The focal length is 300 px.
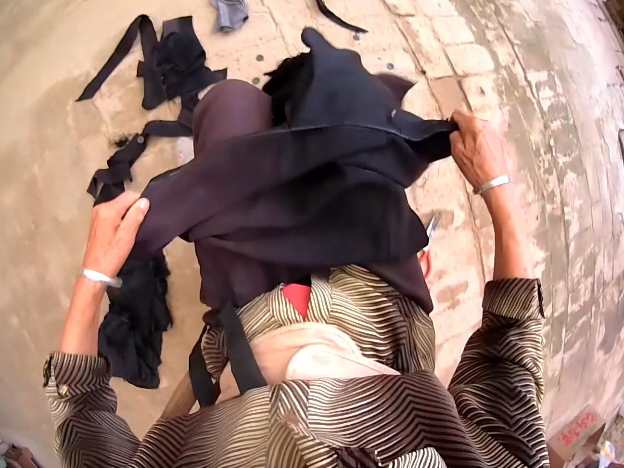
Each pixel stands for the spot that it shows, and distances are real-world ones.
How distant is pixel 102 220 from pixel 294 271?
25.6 cm

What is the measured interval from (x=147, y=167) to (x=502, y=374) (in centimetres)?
91.4

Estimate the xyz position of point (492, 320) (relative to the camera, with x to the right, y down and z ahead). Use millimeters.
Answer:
(228, 105, 310)

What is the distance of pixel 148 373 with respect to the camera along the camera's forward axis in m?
0.81

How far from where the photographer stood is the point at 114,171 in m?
0.74

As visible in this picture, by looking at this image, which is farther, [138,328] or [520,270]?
[138,328]

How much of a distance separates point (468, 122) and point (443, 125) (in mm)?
48

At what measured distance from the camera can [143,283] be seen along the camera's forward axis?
751 mm

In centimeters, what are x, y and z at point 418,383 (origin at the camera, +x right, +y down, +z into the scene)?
(10.6, 14.4, 24.8)

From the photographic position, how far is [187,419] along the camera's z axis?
239 mm

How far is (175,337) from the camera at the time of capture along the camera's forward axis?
83.6cm

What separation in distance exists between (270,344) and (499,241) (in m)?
0.31

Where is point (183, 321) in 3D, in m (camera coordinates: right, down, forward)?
(-0.397, 0.272, 0.831)

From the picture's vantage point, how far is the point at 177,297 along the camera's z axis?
0.82 metres

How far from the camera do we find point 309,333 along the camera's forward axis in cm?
32.2

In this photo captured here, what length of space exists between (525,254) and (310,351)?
0.28m

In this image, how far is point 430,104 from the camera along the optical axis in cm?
77.5

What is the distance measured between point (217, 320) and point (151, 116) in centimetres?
68.1

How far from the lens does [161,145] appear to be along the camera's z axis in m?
0.74

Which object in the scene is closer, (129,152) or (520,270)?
(520,270)
